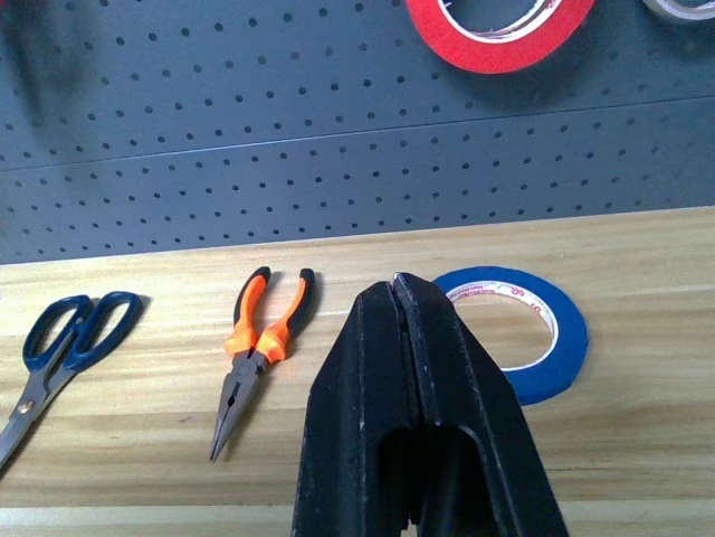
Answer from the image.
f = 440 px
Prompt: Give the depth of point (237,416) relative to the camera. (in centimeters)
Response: 25.6 centimeters

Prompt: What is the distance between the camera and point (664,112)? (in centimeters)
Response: 33.0 centimeters

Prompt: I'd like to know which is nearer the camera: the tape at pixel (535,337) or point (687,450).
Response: point (687,450)

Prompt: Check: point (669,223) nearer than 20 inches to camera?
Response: yes

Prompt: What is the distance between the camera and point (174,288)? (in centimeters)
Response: 36.8 centimeters

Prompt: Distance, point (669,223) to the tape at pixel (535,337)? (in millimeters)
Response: 161 millimeters

